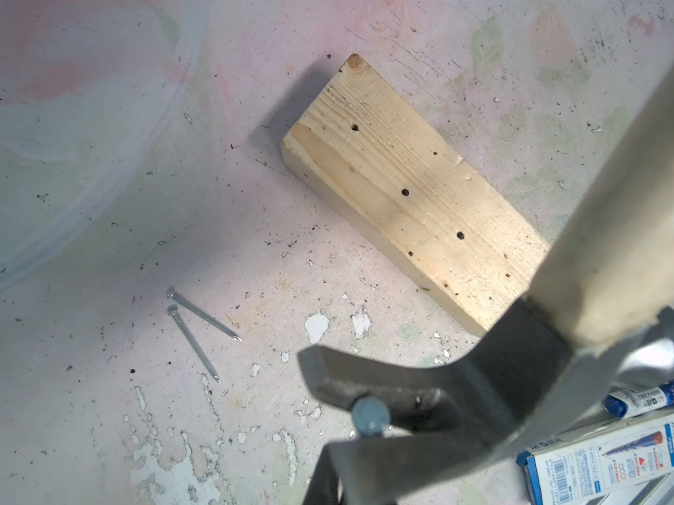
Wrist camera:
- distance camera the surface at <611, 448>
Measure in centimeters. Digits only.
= 24.3
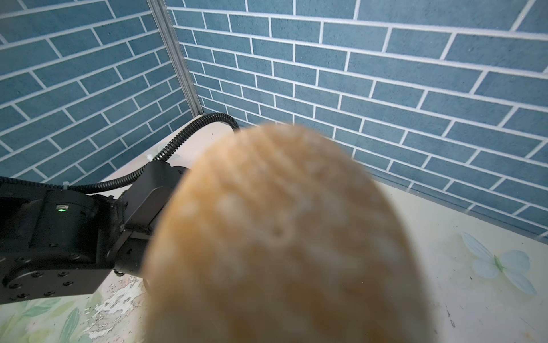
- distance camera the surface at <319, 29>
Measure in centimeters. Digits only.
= 39.8
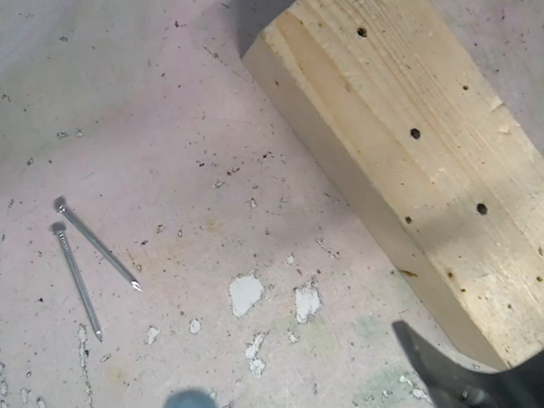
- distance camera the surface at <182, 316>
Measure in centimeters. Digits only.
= 24.4
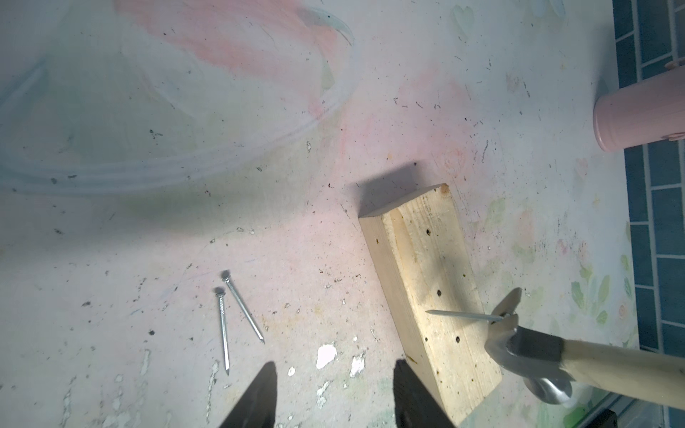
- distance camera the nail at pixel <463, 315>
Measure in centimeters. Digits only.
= 21.7
